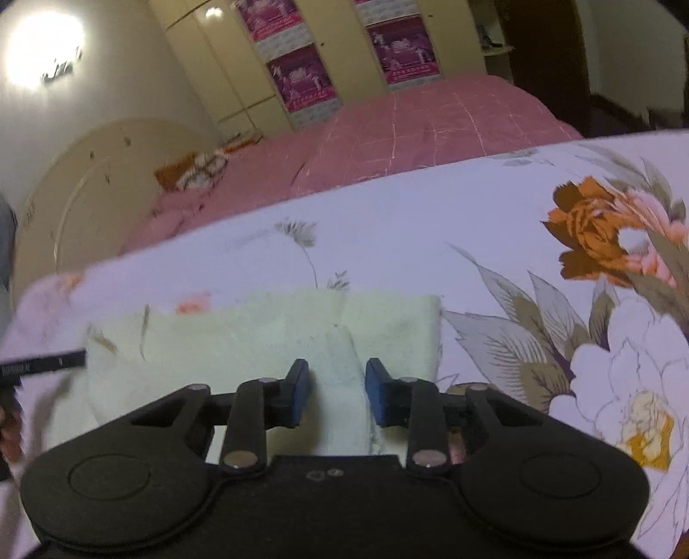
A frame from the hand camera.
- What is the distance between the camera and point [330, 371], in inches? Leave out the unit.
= 5.9
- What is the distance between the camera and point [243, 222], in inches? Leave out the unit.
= 13.0
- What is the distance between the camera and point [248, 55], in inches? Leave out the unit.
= 68.4
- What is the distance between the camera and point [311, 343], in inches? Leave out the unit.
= 6.6
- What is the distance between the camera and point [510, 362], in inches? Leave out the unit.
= 5.3
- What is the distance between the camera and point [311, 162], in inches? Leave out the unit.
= 43.3
